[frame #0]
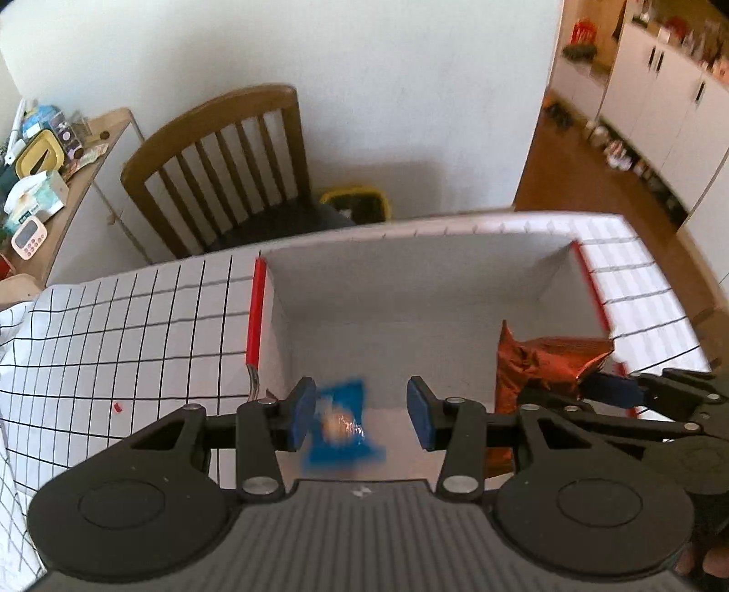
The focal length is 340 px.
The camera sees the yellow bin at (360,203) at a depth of 113.7 centimetres.
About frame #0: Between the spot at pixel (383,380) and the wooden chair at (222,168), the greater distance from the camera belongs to the wooden chair at (222,168).
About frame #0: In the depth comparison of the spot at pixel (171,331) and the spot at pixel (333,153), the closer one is the spot at pixel (171,331).
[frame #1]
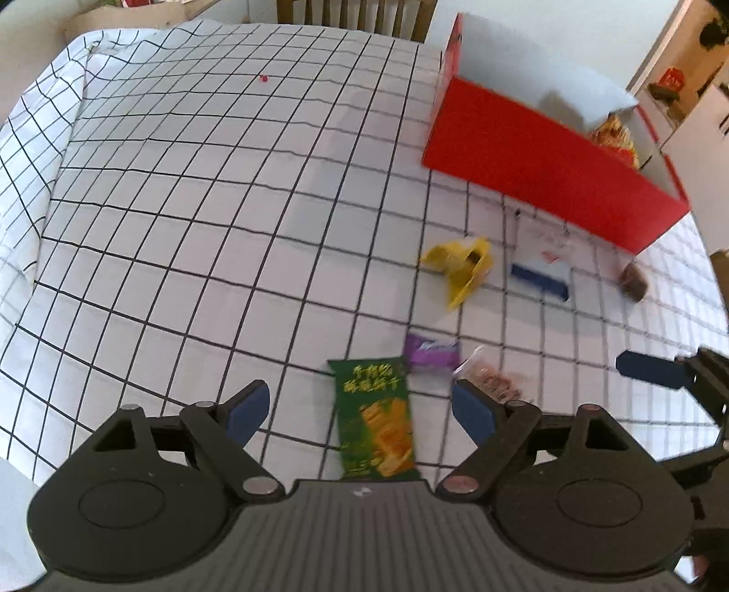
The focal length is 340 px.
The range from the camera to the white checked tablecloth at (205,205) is 26.5 centimetres.
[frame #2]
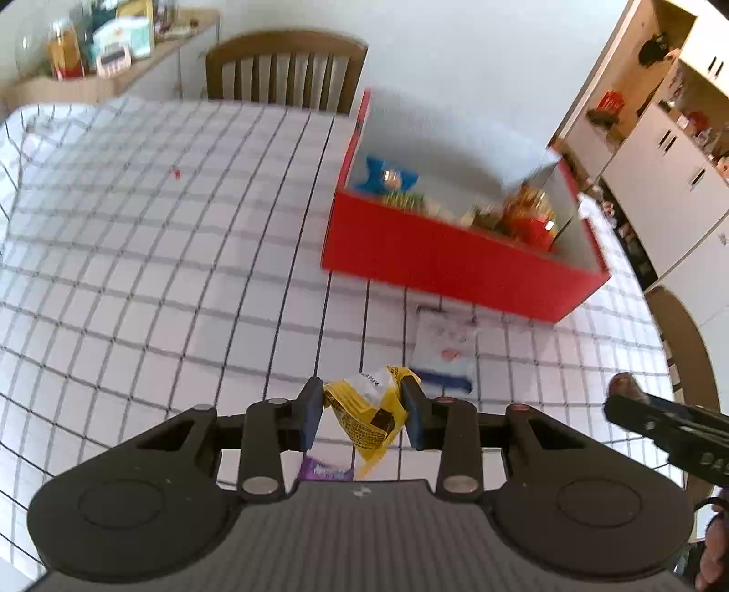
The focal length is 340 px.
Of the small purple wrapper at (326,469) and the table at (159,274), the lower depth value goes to the small purple wrapper.
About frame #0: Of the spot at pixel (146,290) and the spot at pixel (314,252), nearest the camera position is the spot at pixel (314,252).
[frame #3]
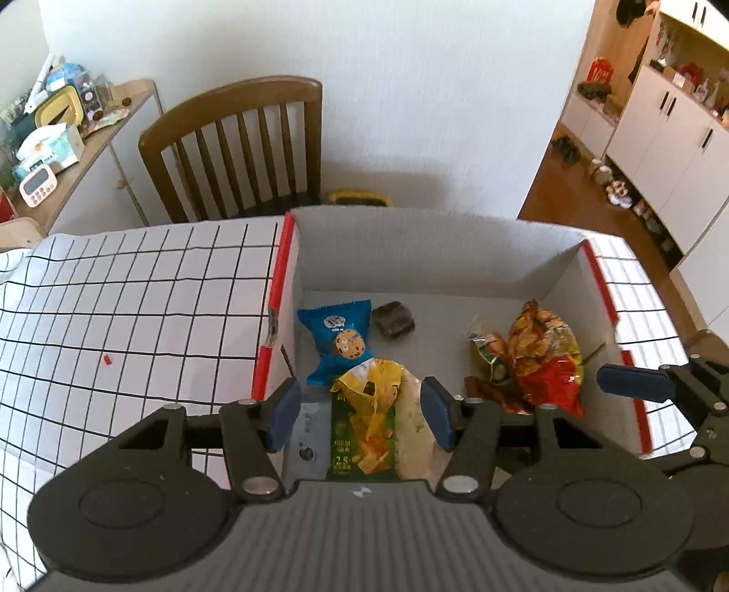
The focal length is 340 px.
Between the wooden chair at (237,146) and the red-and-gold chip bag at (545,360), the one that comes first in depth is the red-and-gold chip bag.
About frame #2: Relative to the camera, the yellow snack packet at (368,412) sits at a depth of 13.4 centimetres.
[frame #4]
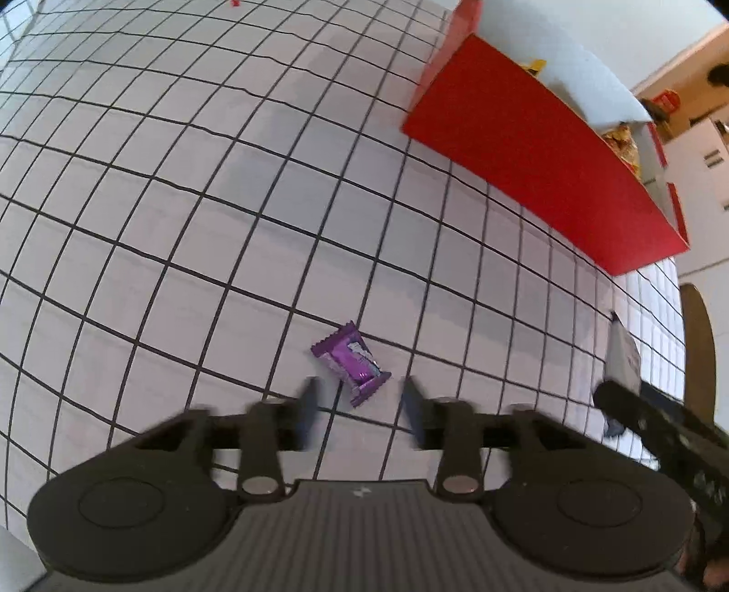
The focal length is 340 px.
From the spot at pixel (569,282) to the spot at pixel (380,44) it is 29.7 centimetres.
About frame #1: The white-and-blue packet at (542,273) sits 25.9 centimetres from the camera.
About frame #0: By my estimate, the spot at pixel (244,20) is 58.9 centimetres from the camera.
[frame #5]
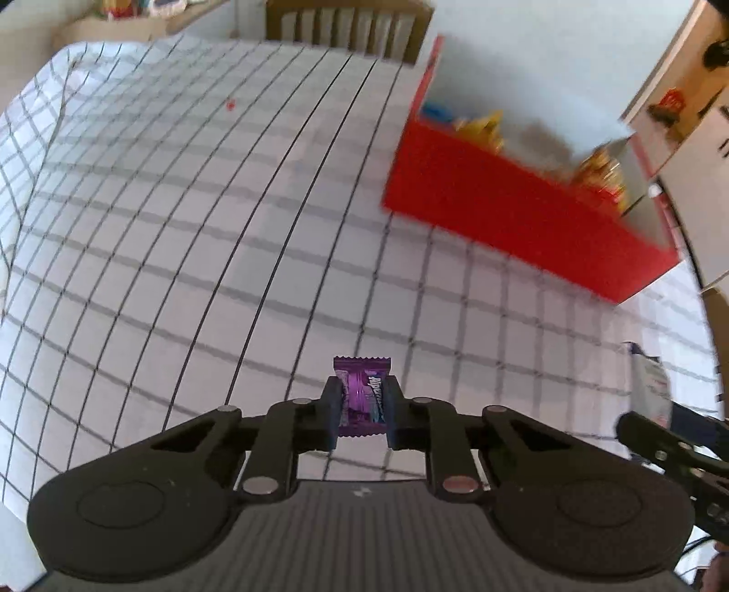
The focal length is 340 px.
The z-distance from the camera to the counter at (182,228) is 26.3 centimetres.
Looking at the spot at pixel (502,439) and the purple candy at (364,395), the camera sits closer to the spot at pixel (502,439).
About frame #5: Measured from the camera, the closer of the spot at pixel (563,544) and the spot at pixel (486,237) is the spot at pixel (563,544).
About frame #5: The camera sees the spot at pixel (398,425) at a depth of 9.8 centimetres.
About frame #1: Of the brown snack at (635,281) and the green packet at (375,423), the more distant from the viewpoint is the brown snack.
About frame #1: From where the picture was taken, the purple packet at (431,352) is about 23.0 centimetres away.
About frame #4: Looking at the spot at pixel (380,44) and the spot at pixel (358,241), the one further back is the spot at pixel (380,44).
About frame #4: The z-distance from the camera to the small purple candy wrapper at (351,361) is 18.4 centimetres.
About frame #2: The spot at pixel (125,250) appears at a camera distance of 29.8 centimetres.
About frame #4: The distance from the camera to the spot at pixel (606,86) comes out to 26.8 centimetres.
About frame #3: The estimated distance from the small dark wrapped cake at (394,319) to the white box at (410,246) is 6.8 centimetres.
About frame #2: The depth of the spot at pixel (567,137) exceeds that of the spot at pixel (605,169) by 39.5 centimetres.
